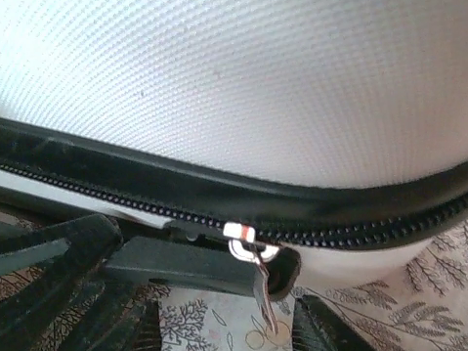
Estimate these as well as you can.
<question>Suppose something hits the black zipper at pixel (405, 229) on the side opposite the silver zipper slider at pixel (238, 233). Does the black zipper at pixel (405, 229) move left or right in the image?</question>
<answer>Left</answer>
<question>If the image were rotated 90 degrees counterclockwise, would the silver zipper slider at pixel (238, 233) be below or above the black zipper at pixel (405, 229)?</question>
<answer>Below</answer>
